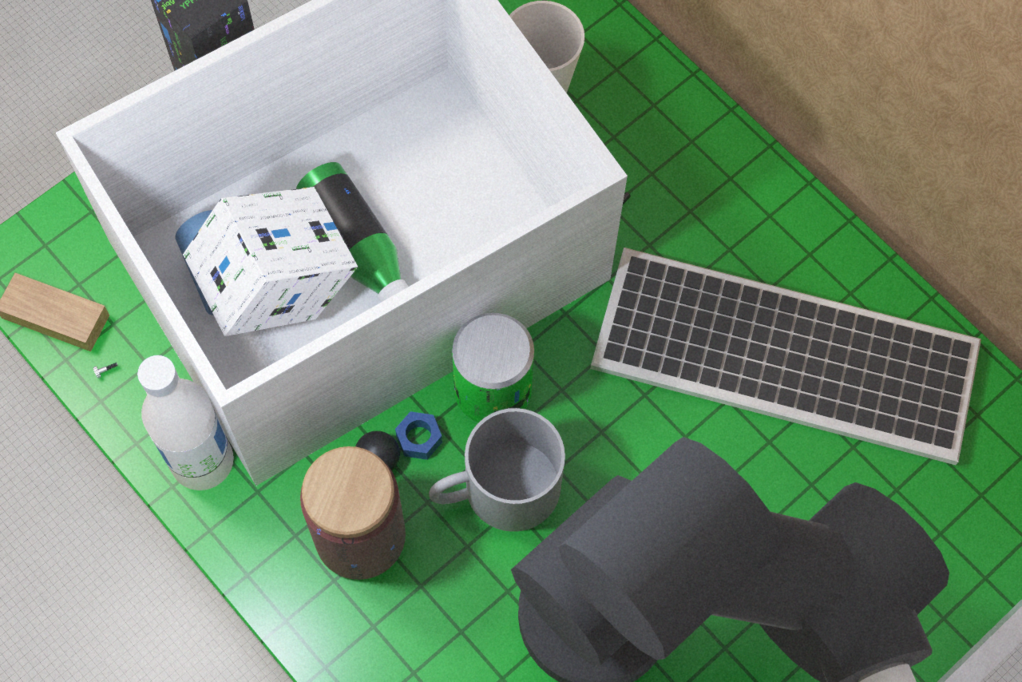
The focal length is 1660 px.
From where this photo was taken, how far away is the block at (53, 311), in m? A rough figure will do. 1.6 metres
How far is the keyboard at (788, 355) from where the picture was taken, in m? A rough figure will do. 1.6 metres
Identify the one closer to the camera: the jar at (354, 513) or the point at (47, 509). The jar at (354, 513)
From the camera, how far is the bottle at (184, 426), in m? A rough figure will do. 1.4 metres
